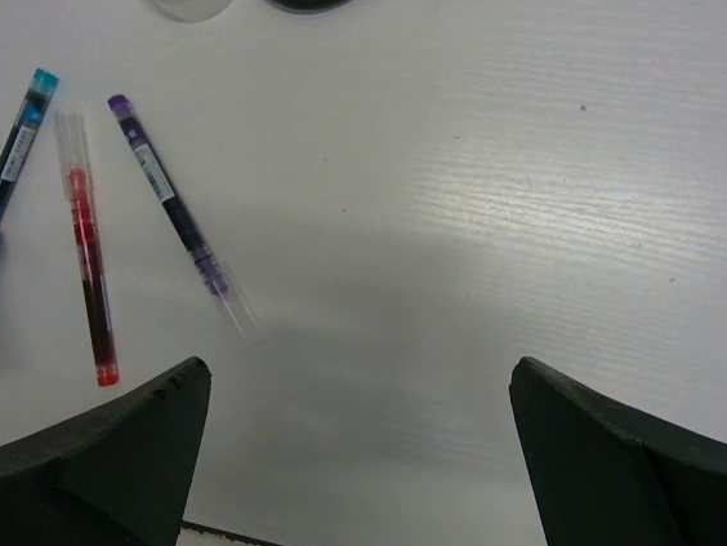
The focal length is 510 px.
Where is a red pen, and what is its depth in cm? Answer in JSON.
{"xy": [71, 143], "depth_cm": 25.8}
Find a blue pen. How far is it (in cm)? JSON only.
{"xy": [43, 85], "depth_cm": 25.2}
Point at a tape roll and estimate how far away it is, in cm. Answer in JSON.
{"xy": [195, 3], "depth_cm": 24.1}
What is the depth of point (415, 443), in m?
0.25
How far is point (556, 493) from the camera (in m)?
0.11
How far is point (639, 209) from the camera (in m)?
0.22
